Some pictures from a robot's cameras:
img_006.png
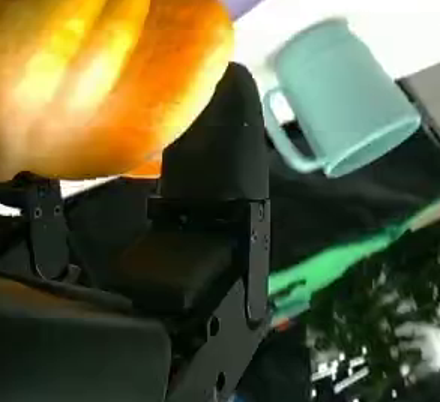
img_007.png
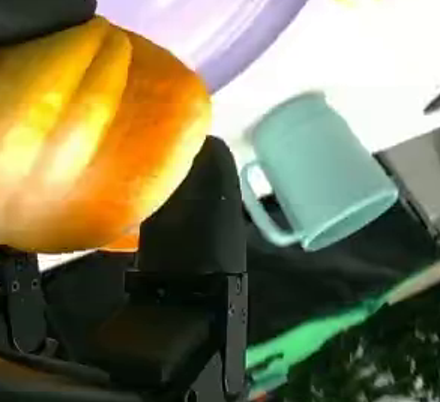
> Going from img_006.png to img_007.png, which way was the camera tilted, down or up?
up
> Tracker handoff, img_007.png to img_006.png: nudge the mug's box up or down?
up
